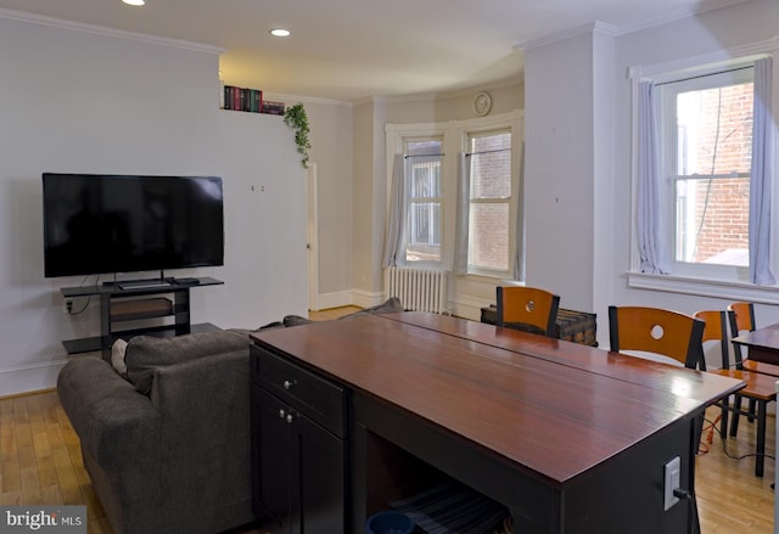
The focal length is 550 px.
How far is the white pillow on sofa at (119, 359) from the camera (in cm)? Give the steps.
Endpoints: (120, 338), (119, 374)
Actual size ≈ 16.4 cm
Size in the image = √((120 - 119)² + (374 - 338)²) = 36 px
Distance from the camera = focal length × actual size / size in the image = 550 × 16.4 / 36 = 250.6 cm
